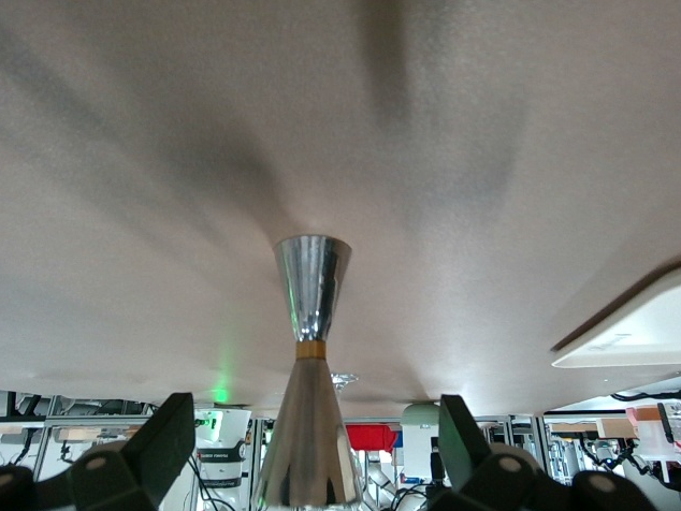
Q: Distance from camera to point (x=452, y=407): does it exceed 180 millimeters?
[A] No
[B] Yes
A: A
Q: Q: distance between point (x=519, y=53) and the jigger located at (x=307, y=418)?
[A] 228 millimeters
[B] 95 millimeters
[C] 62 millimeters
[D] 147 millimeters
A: D
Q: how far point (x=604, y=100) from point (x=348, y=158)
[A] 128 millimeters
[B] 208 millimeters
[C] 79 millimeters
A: C
